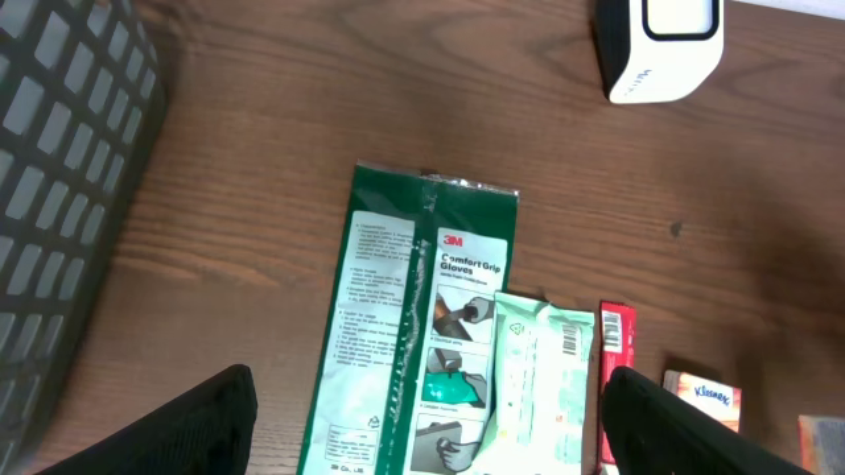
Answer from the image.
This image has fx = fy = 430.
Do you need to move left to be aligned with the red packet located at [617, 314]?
no
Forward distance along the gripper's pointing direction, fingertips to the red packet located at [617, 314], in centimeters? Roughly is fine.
The approach depth from the fingertips to the red packet located at [617, 314] is about 22 centimeters.
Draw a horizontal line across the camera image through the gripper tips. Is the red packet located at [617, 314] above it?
Yes.
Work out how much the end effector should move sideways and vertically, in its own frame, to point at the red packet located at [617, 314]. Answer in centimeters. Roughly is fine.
The alignment correction needed for the red packet located at [617, 314] in the gripper's own frame is 16 centimeters to the right and 14 centimeters down.
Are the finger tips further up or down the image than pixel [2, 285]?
In the image, the finger tips appear further down.
